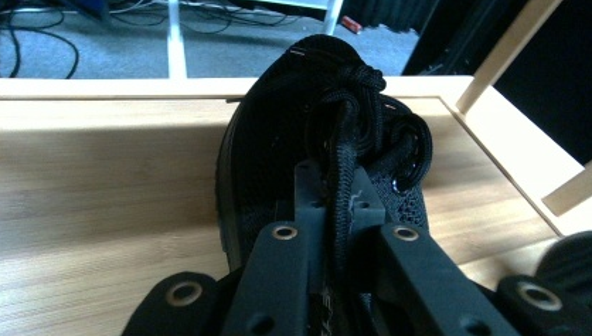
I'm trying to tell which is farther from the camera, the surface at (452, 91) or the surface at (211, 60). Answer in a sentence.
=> Depth comparison of the surface at (452, 91) and the surface at (211, 60): the farther is the surface at (211, 60).
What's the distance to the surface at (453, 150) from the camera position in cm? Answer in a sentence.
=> The surface at (453, 150) appears at a camera distance of 30.7 cm.
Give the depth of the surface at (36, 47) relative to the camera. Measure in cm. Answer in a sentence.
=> From the viewpoint of this photo, the surface at (36, 47) is 117.9 cm away.
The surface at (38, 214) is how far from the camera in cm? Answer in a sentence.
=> The surface at (38, 214) sits 17.7 cm from the camera.
